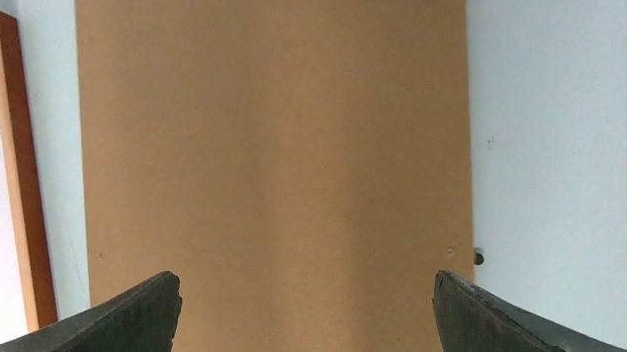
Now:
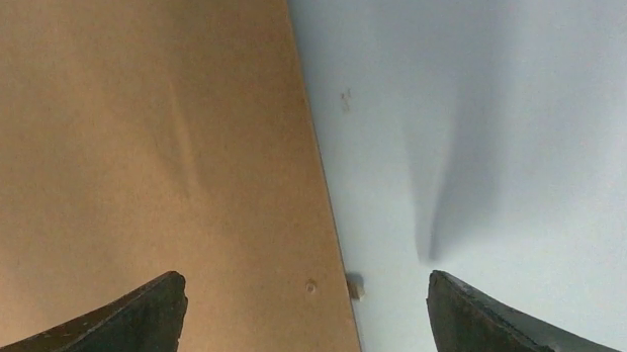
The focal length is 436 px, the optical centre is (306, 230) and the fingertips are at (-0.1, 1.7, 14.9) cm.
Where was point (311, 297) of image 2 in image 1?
[450, 258]
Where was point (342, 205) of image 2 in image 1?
[479, 205]
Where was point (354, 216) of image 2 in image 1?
[486, 211]
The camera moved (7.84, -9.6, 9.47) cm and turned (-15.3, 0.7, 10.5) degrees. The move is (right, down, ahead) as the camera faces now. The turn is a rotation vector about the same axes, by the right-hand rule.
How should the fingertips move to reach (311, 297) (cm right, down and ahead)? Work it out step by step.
Same point in image 1: (450, 258)
Lens distortion: small
Corrected for the turn = (450, 258) rotated by (15.3, -0.7, -10.5) degrees = (440, 114)
Shift in y = 114 - 297 = -183 px
Pixels from centre = 114 - 230 = -116 px
Depth = (focal length * move down - pixels from centre * move ahead) / shift = (436 * (-9.6) - (-116) * 9.47) / (-183) = (-4185.6 - (-1098.52)) / (-183) = -3087.08 / (-183) = 16.9 cm
Right of the camera = (x - centre x) * depth / focal length = (311 - 306) * 16.9 / 436 = 0.2 cm
Down from the camera = (y - centre y) * depth / focal length = (297 - 230) * 16.9 / 436 = 2.6 cm
From the fingertips = (right, down, depth) - fingertips = (0.2, 2.6, 16.9) - (-0.1, 1.7, 14.9) = (0.3, 0.9, 2.0) cm
Is that point where the fingertips would close? no
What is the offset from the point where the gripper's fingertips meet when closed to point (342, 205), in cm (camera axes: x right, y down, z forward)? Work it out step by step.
Same point in image 1: (479, 205)
Lens distortion: small
Corrected for the turn = (479, 205) rotated by (15.3, -0.7, -10.5) degrees = (465, 51)
Shift in y = 51 - 205 = -154 px
Pixels from centre = 51 - 230 = -179 px
Depth = (focal length * move down - pixels from centre * move ahead) / shift = (436 * (-9.6) - (-179) * 9.47) / (-154) = (-4185.6 - (-1695.13)) / (-154) = -2490.47 / (-154) = 16.2 cm
Right of the camera = (x - centre x) * depth / focal length = (342 - 306) * 16.2 / 436 = 1.3 cm
Down from the camera = (y - centre y) * depth / focal length = (205 - 230) * 16.2 / 436 = -0.9 cm
From the fingertips = (right, down, depth) - fingertips = (1.3, -0.9, 16.2) - (-0.1, 1.7, 14.9) = (1.4, -2.6, 1.3) cm
Is that point where the fingertips would close? no
